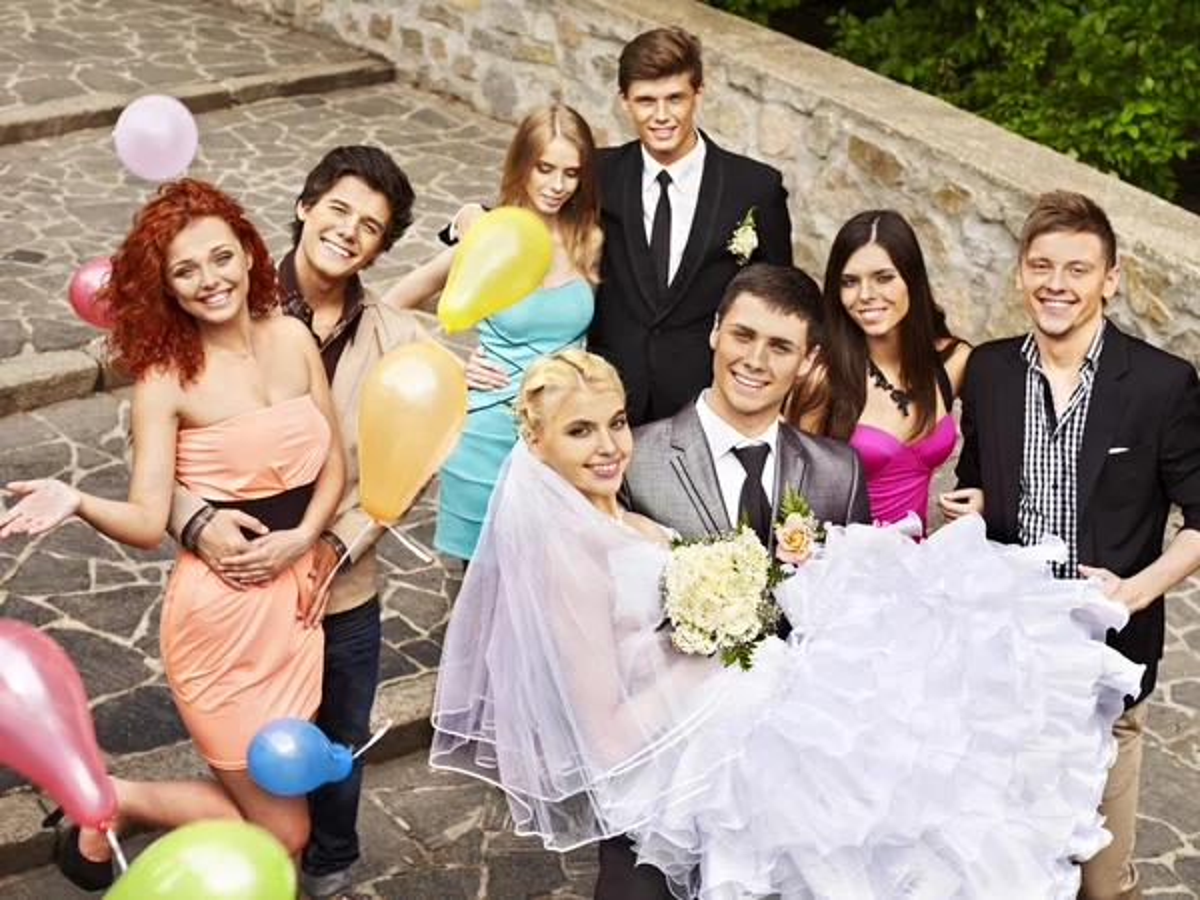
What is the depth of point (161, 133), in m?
5.141
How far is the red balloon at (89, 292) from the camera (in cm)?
482.0
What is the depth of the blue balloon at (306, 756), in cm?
388.9
